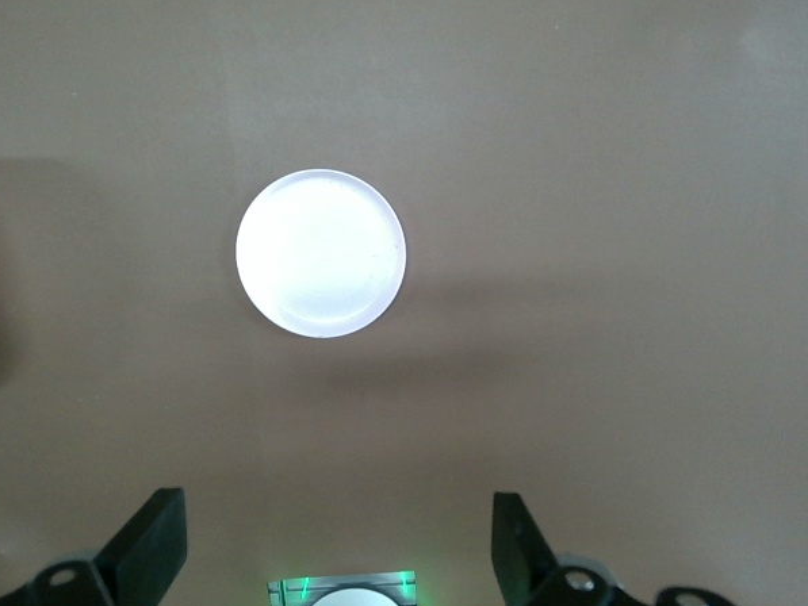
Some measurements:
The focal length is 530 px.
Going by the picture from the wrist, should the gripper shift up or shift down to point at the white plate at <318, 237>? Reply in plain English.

Head up to aim at the white plate at <318, 237>.

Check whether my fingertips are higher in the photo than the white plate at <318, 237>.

No.

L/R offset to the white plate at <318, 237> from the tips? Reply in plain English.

About 5.1 cm left, I think.

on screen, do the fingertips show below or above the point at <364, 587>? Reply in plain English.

In the picture, the fingertips are above the point at <364, 587>.

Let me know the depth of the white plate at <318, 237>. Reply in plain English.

58.4 cm from the camera.

